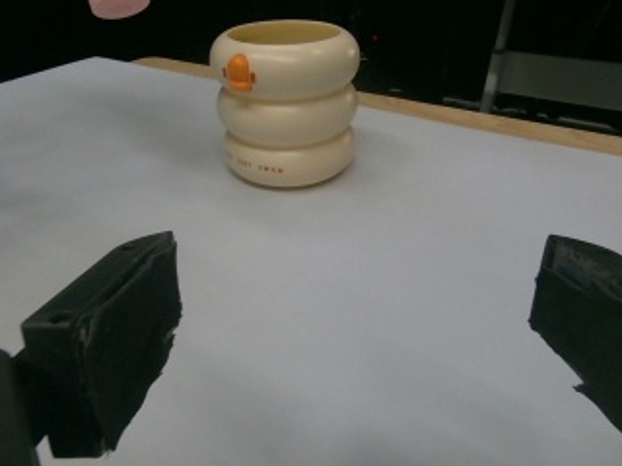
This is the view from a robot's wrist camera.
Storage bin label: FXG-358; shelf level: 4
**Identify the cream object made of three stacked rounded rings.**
It looks like a cup-like container with an orange duck-bill detail.

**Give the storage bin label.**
The storage bin label is FXG-358.

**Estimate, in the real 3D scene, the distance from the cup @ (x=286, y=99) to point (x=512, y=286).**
I'd say 173 mm.

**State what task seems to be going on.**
Possibly reaching for an object on a table.

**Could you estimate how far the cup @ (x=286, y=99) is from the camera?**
The camera is 269 mm from the cup @ (x=286, y=99).

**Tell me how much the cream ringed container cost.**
Can't tell from the photo.

